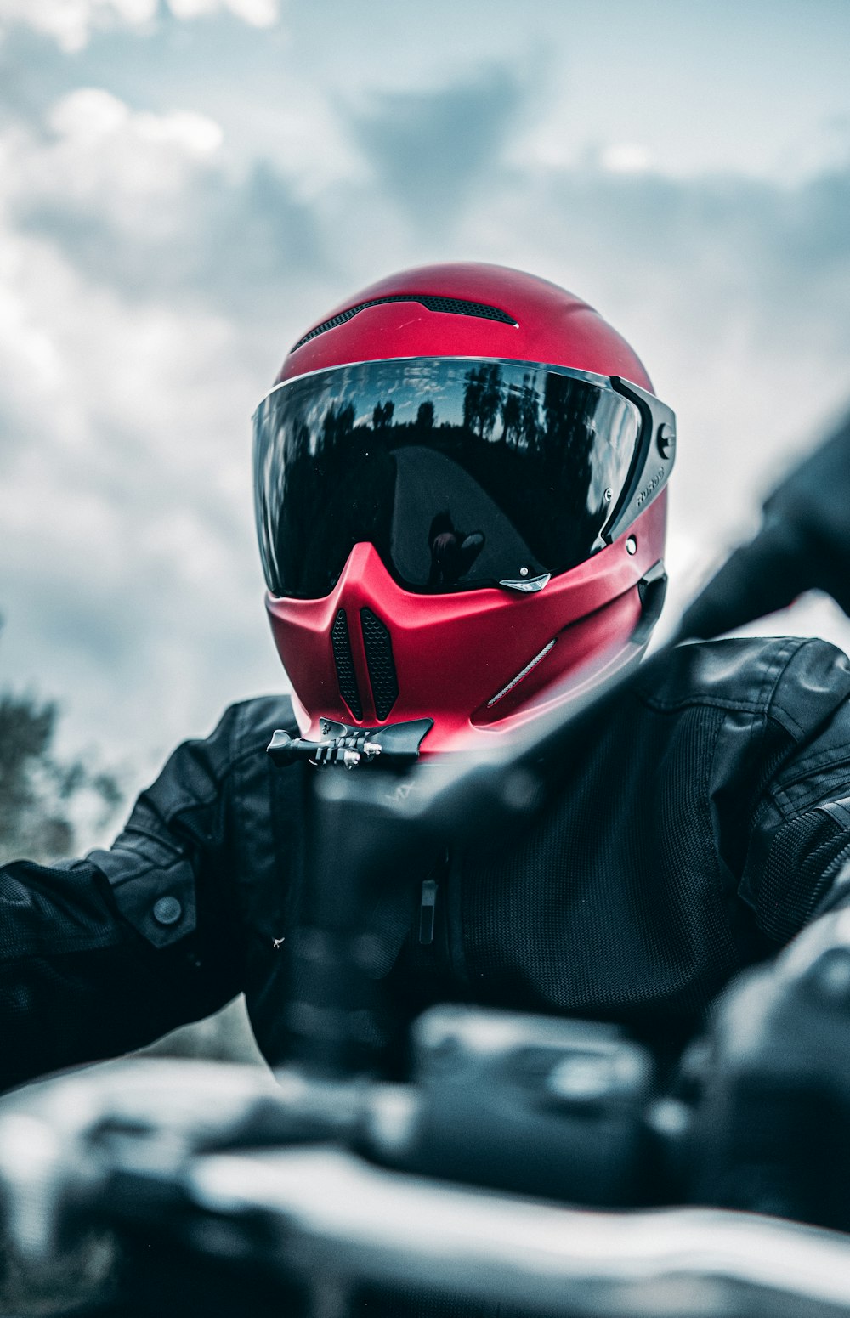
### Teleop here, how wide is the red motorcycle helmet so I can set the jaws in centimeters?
23.6

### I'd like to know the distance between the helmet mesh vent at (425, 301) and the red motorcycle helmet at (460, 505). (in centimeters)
15.3

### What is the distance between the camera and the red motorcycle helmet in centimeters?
88.6

